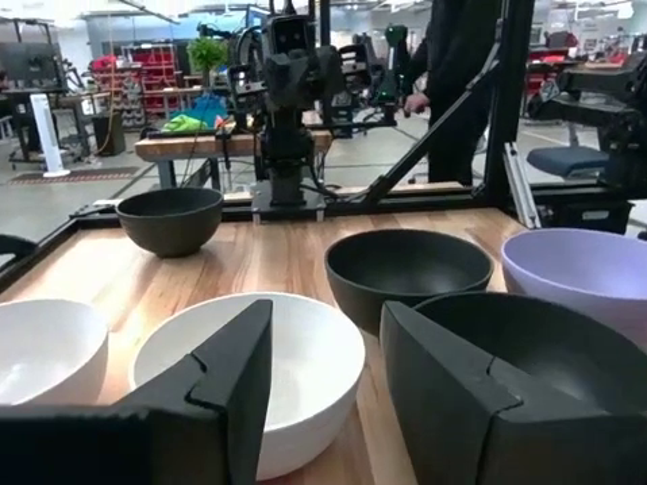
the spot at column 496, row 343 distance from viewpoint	34.1 cm.
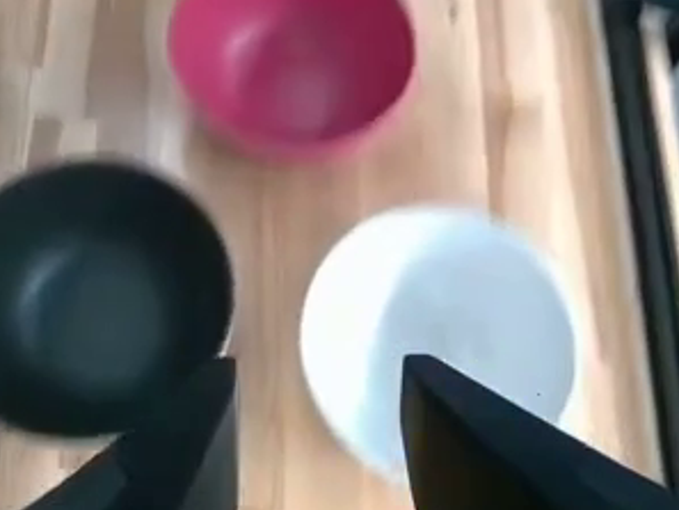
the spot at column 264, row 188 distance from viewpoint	49.0 cm.
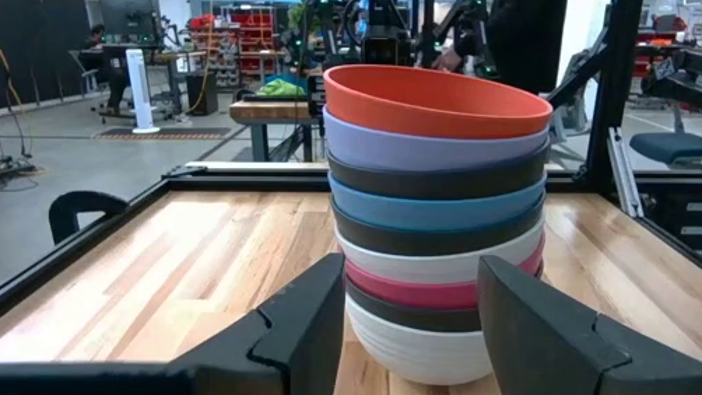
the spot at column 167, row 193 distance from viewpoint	77.5 cm.
